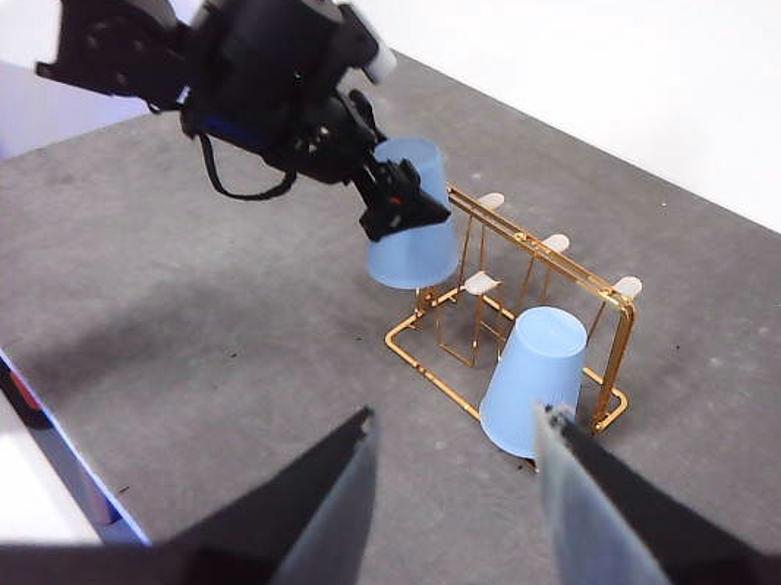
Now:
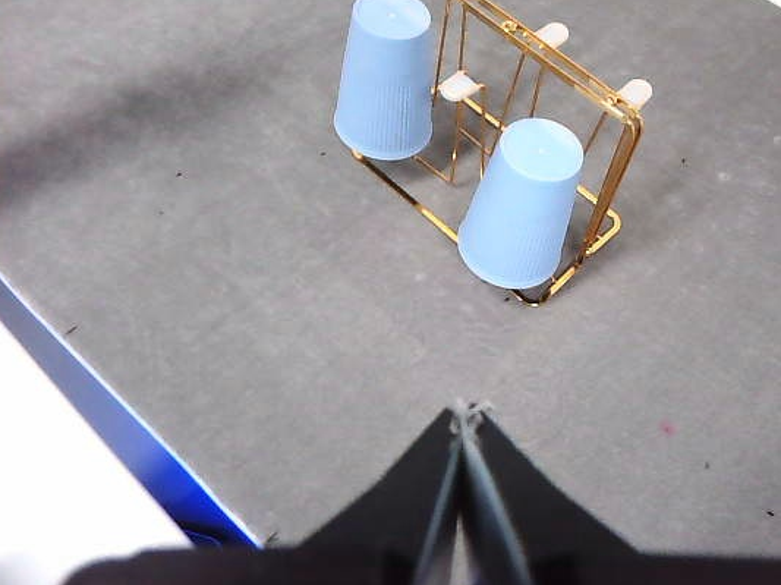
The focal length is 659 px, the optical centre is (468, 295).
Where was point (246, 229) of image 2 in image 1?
[287, 402]
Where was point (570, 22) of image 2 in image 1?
[572, 234]
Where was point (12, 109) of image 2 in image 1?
[99, 301]
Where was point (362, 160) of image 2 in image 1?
[392, 344]
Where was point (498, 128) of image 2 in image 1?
[513, 319]
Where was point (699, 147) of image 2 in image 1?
[691, 336]
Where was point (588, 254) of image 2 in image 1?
[598, 429]
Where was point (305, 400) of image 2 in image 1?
hidden
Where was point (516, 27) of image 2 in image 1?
[526, 237]
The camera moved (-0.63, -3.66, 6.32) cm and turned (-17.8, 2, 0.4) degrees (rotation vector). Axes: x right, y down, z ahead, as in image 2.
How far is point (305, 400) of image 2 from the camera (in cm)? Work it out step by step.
Match in image 1: hidden, so can't triangulate
Depth by eye ≈ 47.9 cm
